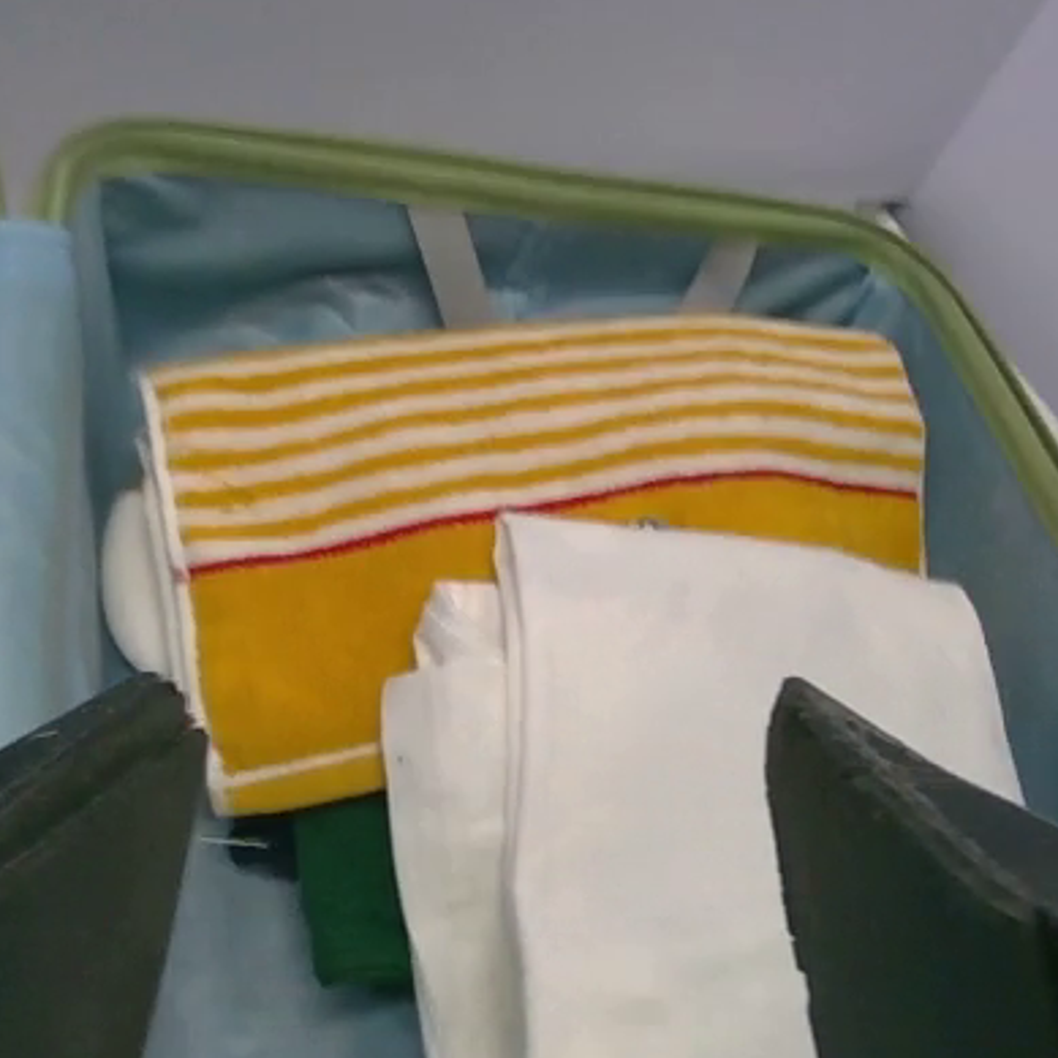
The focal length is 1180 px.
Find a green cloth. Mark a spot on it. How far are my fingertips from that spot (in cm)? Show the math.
Where the fingertips would meet: pixel (469, 695), depth ≈ 14.9 cm
Green cloth: pixel (360, 947), depth ≈ 36.7 cm
Ahead = object depth - fingertip depth = 36.7 - 14.9 = 21.8 cm
Right of the fingertips ≈ -4.2 cm
Down from the fingertips ≈ 10.4 cm
Straight-line distance = √(ahead² + right² + down²) = √(21.8² + (-4.2)² + 10.4²) = 24.5 cm
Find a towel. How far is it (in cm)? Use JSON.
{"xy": [607, 988], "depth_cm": 34.3}
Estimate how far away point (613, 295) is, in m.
0.562
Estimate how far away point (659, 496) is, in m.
0.461
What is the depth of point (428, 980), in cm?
35.9
